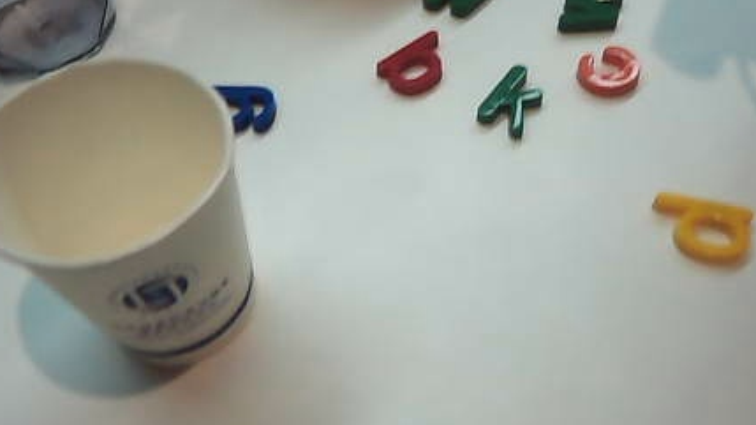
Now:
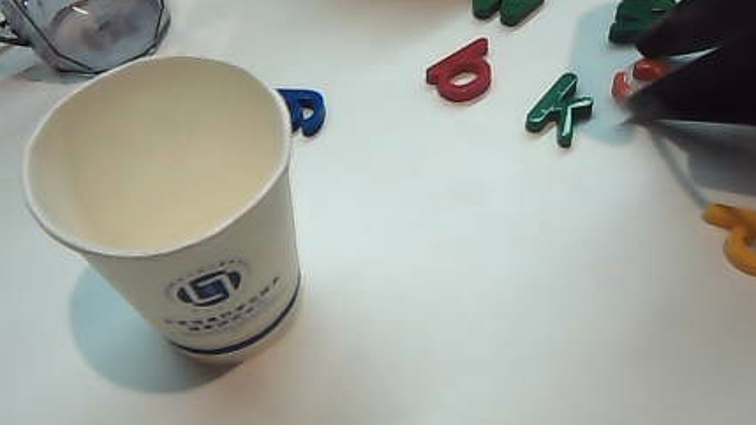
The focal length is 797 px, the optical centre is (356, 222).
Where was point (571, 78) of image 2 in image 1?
[521, 70]
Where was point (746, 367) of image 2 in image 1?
[695, 354]
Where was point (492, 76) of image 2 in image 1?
[443, 69]
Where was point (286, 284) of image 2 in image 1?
[237, 285]
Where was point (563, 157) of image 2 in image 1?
[515, 149]
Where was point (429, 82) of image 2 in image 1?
[380, 75]
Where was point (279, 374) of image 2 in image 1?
[234, 377]
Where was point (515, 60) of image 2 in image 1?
[466, 53]
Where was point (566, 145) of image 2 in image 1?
[518, 137]
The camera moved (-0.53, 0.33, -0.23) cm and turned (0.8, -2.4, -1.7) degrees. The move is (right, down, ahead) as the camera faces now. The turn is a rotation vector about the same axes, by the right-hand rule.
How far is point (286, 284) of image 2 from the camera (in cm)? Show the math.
Match in image 1: (237, 285)
Lens distortion: small
With the camera's turn undone = (237, 285) rotated by (-0.8, 2.4, 1.7) degrees = (269, 293)
Disparity in x = 269 − 286 = -17 px
Pixels from centre = 269 − 356 = -87 px
Depth = (focal length × move right − pixels from centre × move ahead) ÷ disparity = (797 × (-0.53) − (-87) × (-0.23)) ÷ (-17) = (-422.41 − 20.01) ÷ (-17) = -442.42 ÷ (-17) = 26.0 cm
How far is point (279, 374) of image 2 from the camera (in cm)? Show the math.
Match in image 1: (234, 377)
Lens distortion: small
With the camera's turn undone = (234, 377) rotated by (-0.8, 2.4, 1.7) degrees = (263, 384)
Disparity in x = 263 − 279 = -16 px
Pixels from centre = 263 − 356 = -93 px
Depth = (focal length × move right − pixels from centre × move ahead) ÷ disparity = (797 × (-0.53) − (-93) × (-0.23)) ÷ (-16) = (-422.41 − 21.39) ÷ (-16) = -443.8 ÷ (-16) = 27.7 cm
